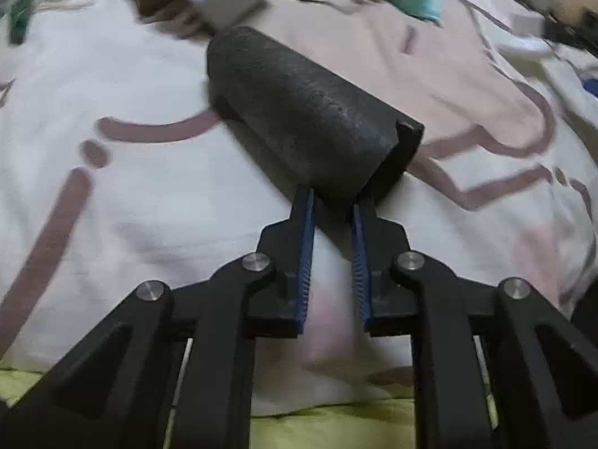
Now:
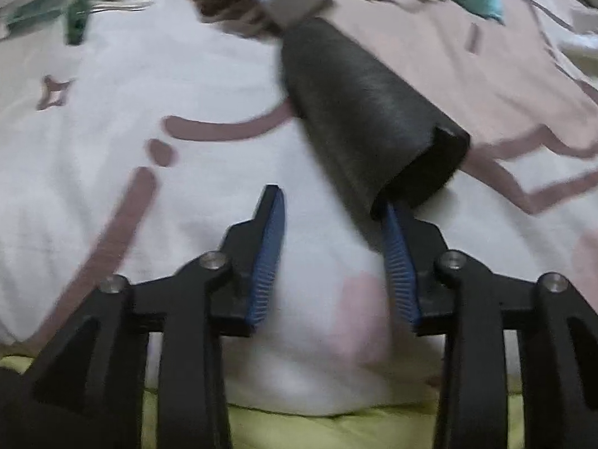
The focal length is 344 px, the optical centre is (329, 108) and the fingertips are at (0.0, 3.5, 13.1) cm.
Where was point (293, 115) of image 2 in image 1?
[224, 117]
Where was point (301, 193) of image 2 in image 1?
[237, 193]
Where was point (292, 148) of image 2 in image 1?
[224, 149]
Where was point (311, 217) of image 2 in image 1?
[250, 217]
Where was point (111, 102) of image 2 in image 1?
[50, 103]
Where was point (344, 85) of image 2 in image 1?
[292, 88]
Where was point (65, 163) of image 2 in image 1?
[5, 165]
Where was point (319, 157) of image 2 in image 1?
[254, 158]
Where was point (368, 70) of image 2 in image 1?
[314, 73]
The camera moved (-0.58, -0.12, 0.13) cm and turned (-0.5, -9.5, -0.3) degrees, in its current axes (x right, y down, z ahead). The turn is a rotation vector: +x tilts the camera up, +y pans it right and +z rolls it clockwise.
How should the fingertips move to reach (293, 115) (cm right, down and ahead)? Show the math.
In image 1: (224, 117)
Lens distortion: small
Without the rotation = (224, 117) rotated by (0.5, 9.5, 0.3) degrees = (284, 113)
Shift in x = 284 - 293 = -9 px, too small to triangulate
Depth by eye ≈ 15.9 cm
Right of the camera = (x - centre x) · depth / focal length = (293 - 329) · 15.9 / 344 = -1.7 cm
Down from the camera = (y - centre y) · depth / focal length = (115 - 108) · 15.9 / 344 = 0.3 cm
Offset = (right, down, depth) - fingertips = (-1.7, 0.3, 15.9) - (0.0, 3.5, 13.1) = (-1.7, -3.2, 2.8) cm
Between the fingers? no
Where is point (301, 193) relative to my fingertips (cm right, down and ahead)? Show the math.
In image 1: (237, 193)
Lens distortion: too large to triangulate
Depth by eye ≈ 13.2 cm
Right of the camera = (x - centre x) · depth / focal length = (301 - 329) · 13.2 / 344 = -1.1 cm
Down from the camera = (y - centre y) · depth / focal length = (193 - 108) · 13.2 / 344 = 3.3 cm
Offset = (right, down, depth) - fingertips = (-1.1, 3.3, 13.2) - (0.0, 3.5, 13.1) = (-1.1, -0.2, 0.1) cm
Between the fingers? yes
